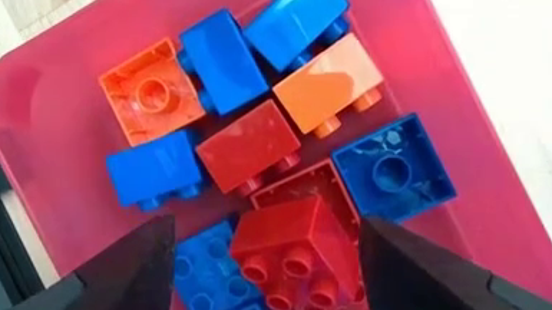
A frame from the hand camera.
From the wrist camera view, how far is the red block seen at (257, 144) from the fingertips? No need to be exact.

approx 2 inches

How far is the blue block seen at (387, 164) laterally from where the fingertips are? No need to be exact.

It's 2 inches to the right.

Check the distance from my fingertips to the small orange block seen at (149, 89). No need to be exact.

3 inches from the fingertips.

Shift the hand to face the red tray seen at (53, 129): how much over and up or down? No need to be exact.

About 3 inches to the left and 0 inches up.

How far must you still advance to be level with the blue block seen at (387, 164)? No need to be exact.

2 inches in the pointing direction.

